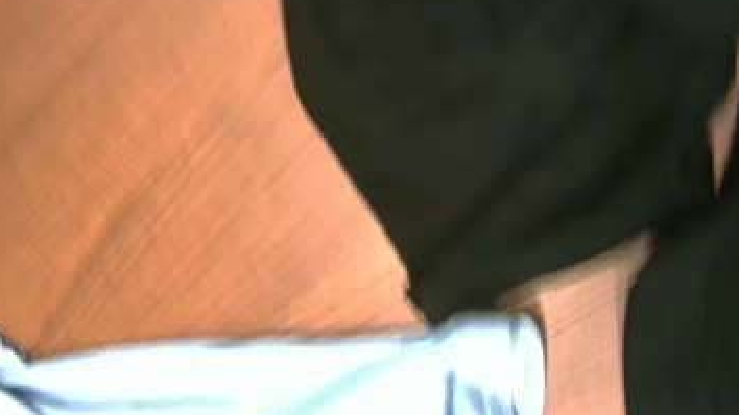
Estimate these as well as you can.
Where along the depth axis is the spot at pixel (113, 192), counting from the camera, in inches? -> 16.9
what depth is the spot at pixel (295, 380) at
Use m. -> 0.412
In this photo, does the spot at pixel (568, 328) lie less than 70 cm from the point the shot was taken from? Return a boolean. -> True
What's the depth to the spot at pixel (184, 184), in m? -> 0.410
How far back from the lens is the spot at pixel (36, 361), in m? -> 0.477
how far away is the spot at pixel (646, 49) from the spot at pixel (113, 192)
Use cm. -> 31.4
